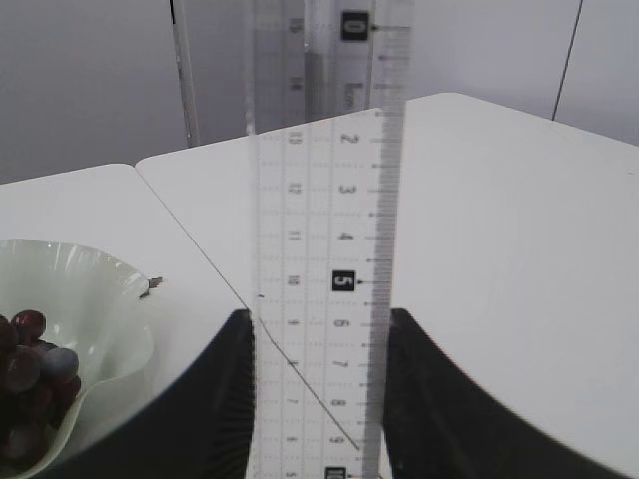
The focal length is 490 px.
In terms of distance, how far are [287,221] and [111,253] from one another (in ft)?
1.344

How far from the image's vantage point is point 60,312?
35.6 centimetres

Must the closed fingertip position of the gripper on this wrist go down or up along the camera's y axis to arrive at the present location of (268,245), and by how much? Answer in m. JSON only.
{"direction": "up", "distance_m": 0.020}

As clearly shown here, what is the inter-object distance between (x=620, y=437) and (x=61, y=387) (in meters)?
0.310

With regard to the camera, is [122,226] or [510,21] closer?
[122,226]

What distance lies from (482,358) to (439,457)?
301 millimetres

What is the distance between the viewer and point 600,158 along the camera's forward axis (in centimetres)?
65.0

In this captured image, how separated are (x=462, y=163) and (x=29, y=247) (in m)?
0.497

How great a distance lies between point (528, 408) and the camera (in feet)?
1.002

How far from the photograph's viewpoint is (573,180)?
0.593 m

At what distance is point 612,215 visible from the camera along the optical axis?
0.518 m

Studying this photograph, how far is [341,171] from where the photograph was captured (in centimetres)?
9.4

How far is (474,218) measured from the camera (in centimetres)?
51.5

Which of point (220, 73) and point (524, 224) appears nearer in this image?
point (524, 224)

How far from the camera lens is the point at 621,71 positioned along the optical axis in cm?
73.9

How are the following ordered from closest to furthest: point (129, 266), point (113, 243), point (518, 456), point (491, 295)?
1. point (518, 456)
2. point (129, 266)
3. point (491, 295)
4. point (113, 243)

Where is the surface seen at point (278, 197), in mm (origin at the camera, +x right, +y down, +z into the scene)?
(-9, -5, 97)

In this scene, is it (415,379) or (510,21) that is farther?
(510,21)

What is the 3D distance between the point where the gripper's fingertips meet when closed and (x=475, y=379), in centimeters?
24.3

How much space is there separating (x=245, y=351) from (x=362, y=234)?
33mm

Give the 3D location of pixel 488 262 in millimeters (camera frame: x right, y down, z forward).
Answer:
(151, 38, 444)

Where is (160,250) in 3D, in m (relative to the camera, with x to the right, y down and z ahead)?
(-0.152, 0.028, 0.463)

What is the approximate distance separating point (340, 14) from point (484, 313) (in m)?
0.339

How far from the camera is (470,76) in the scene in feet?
3.086

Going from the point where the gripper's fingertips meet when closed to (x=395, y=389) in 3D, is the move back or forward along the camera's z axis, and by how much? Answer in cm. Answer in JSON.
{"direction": "back", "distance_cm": 2.7}

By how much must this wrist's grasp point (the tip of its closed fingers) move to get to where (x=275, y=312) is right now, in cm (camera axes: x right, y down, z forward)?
(-0.9, -0.6, -1.7)

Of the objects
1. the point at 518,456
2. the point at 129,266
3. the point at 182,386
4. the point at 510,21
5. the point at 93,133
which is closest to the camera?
the point at 518,456
